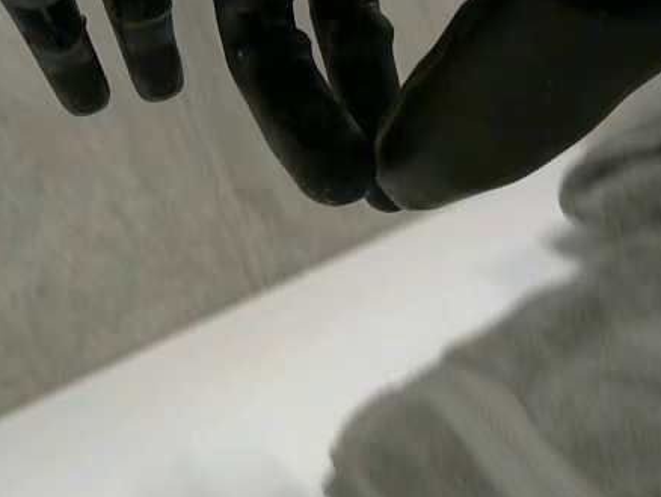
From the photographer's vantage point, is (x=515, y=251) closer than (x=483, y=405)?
No

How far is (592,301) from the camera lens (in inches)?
13.54

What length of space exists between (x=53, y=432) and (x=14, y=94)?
0.307m

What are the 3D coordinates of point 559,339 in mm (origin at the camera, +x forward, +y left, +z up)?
(325, -127, -50)

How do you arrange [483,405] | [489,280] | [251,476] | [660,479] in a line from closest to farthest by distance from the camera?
[660,479], [483,405], [251,476], [489,280]

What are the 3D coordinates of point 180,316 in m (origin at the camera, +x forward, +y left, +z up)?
(0.643, 0.163, -0.074)

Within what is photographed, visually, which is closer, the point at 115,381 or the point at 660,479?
the point at 660,479

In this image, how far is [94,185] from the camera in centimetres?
58.8

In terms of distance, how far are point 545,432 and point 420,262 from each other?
0.358 metres

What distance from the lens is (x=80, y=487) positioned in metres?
0.404

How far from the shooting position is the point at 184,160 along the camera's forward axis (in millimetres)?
623

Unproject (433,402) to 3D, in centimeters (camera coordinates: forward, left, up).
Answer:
(28.7, -5.1, -7.5)

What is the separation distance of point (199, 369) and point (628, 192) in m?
0.381

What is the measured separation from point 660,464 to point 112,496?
32.1cm

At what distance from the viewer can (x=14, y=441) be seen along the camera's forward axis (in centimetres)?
51.4

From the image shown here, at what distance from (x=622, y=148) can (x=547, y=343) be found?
0.681ft

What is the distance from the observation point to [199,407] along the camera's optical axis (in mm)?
466

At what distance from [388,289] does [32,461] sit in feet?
1.116

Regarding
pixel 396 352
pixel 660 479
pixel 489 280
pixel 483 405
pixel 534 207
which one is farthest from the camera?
pixel 534 207

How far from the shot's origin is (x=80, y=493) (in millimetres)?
395

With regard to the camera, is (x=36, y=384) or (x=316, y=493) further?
(x=36, y=384)

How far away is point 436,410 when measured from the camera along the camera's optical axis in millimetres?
282

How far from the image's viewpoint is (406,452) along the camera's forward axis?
0.879ft
